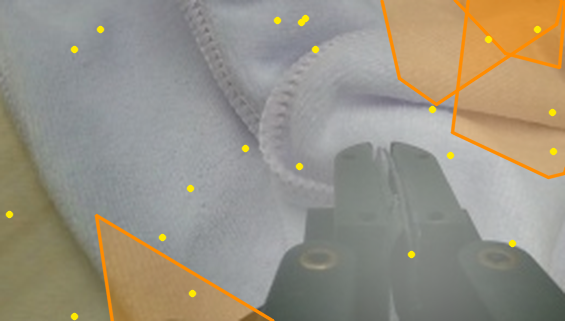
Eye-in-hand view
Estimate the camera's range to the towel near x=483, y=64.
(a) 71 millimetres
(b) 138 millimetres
b
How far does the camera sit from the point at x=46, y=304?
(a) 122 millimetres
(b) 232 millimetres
a
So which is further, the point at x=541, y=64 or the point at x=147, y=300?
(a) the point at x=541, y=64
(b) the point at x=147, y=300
a
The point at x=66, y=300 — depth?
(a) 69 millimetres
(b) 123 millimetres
b
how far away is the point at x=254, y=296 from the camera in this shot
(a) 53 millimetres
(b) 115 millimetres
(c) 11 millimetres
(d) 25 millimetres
b
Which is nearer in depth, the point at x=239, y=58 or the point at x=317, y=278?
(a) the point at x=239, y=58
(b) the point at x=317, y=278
b
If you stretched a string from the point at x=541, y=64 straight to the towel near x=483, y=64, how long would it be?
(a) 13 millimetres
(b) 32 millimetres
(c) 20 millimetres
b
